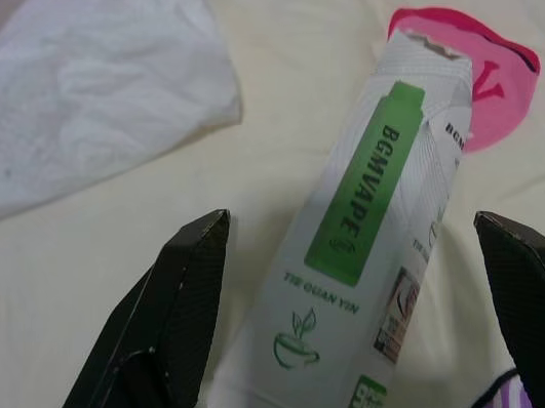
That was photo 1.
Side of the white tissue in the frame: left.
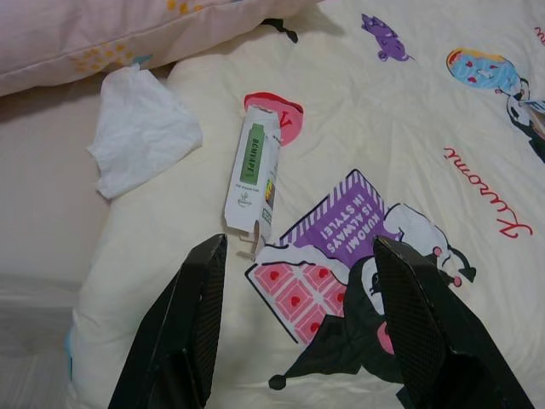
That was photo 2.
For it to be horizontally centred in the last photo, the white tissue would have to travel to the right.
